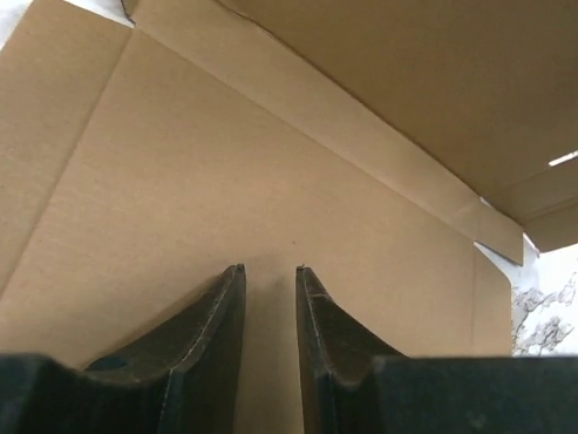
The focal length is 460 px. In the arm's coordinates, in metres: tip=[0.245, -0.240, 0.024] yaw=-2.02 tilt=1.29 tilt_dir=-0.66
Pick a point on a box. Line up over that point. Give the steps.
Box: pixel (315, 101)
Where the gripper would land: (254, 284)
Offset right in the picture ≈ 0.025 m
Offset up in the picture ≈ 0.081 m
Picture right, in the arm's axes = (cos(yaw), sin(yaw)) = (cos(-2.02), sin(-2.02)) = (-0.434, -0.901)
Picture up, in the arm's axes = (-sin(yaw), cos(yaw)) = (0.901, -0.434)
Move = offset right × picture right + offset up × picture up = 0.025 × (-0.434, -0.901) + 0.081 × (0.901, -0.434) = (0.062, -0.058) m
Target = tip + move = (0.245, -0.240) + (0.062, -0.058) = (0.307, -0.298) m
Distance to move = √(0.062² + (-0.058)²) = 0.085 m
Already lined up (within 0.02 m)? 0.085 ≥ 0.02, so no
